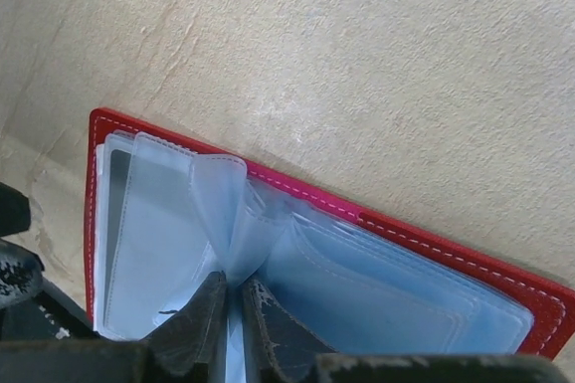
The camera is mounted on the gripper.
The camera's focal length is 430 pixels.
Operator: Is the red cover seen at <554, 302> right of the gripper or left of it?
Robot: Right
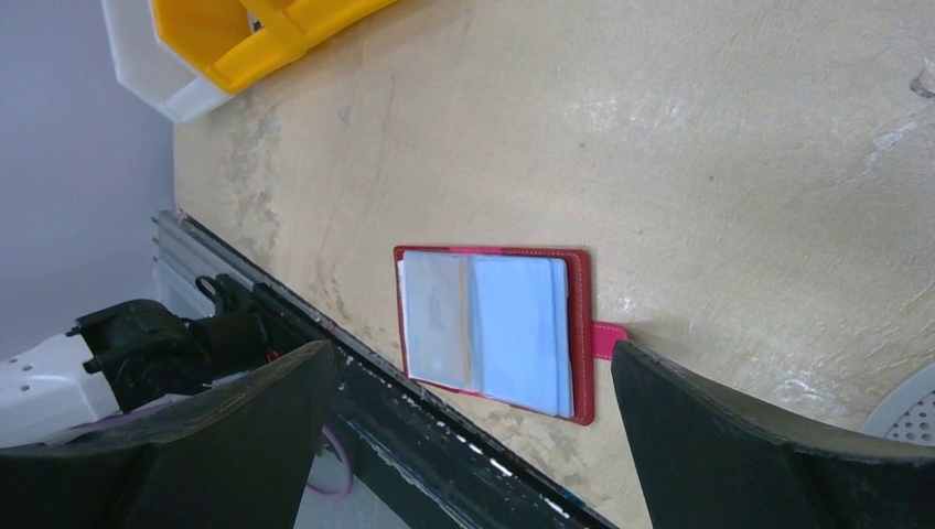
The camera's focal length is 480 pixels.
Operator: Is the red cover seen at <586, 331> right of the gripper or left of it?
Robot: Right
